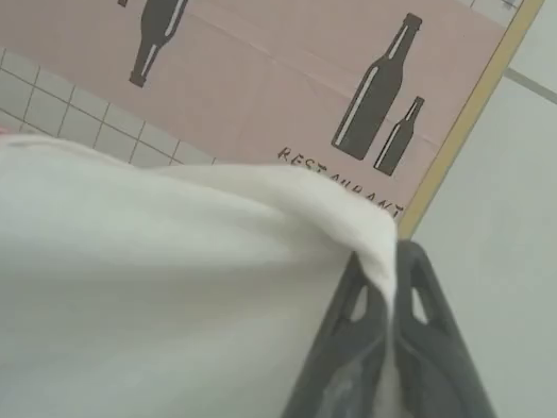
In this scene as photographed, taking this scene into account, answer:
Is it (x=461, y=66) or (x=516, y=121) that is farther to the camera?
(x=516, y=121)

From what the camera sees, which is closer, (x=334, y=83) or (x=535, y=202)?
(x=334, y=83)

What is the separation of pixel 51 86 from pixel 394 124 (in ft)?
1.443

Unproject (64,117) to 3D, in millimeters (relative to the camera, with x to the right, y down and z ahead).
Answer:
(-271, -118, 728)

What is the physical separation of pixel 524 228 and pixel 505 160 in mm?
117

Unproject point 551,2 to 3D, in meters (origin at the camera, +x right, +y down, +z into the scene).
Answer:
(0.387, -0.297, 0.692)

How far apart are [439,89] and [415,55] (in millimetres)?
50

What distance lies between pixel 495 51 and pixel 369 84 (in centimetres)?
15.3

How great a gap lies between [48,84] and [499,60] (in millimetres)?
563

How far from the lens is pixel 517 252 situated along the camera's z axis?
80.5cm

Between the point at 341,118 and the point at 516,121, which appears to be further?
the point at 516,121

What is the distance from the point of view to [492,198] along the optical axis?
793mm

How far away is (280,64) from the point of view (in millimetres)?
643

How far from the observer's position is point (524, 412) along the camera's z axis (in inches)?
34.29

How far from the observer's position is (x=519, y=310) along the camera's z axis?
0.829 m

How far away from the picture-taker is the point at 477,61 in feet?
1.922

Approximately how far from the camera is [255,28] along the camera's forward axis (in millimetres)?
639

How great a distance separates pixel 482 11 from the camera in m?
0.571

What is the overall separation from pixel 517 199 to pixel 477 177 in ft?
0.240

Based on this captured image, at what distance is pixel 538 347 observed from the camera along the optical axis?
837mm

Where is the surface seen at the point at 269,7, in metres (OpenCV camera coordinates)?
(-0.009, -0.238, 0.629)
